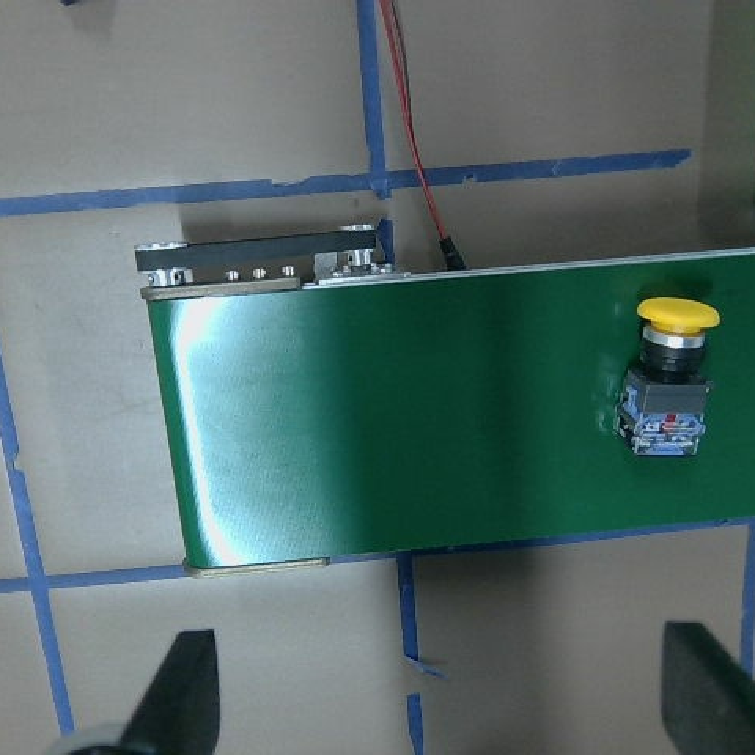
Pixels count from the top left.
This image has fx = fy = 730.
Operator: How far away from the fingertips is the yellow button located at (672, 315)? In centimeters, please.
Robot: 25.9 cm.
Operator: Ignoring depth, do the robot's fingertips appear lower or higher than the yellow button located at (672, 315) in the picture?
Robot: Lower.
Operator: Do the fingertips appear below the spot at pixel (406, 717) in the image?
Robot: No.
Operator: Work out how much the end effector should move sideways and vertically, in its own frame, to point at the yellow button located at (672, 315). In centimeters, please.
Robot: Right by 13.3 cm, up by 6.6 cm.
